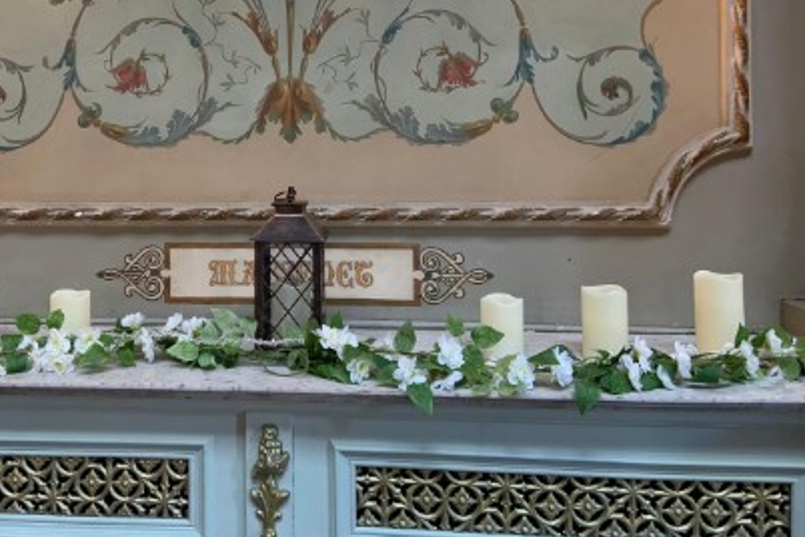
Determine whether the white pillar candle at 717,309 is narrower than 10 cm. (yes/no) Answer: yes
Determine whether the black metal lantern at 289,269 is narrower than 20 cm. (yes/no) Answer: yes
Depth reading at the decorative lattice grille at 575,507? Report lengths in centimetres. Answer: 207 cm
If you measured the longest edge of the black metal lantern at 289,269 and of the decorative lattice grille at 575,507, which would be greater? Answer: the decorative lattice grille
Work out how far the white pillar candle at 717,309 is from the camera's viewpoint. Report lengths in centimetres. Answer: 214 cm
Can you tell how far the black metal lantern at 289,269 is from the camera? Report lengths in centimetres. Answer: 237 cm
